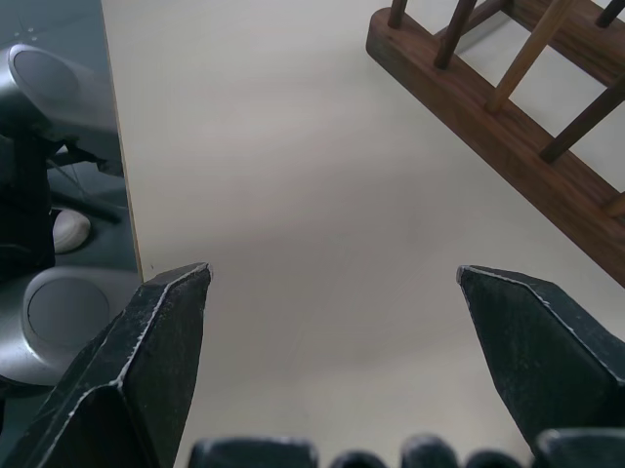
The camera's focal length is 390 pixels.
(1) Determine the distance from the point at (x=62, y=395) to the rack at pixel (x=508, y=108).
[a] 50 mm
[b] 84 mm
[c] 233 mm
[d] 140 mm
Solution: [c] 233 mm
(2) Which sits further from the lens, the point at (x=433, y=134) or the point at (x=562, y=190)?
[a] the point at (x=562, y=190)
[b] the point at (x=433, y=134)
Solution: [b] the point at (x=433, y=134)
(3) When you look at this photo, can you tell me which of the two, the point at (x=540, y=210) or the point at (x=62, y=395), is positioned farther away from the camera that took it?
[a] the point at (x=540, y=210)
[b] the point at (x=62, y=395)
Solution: [a] the point at (x=540, y=210)
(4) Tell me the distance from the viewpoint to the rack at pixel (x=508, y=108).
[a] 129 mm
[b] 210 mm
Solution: [b] 210 mm
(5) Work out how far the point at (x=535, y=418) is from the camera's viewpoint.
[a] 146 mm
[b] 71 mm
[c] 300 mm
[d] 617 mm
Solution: [b] 71 mm
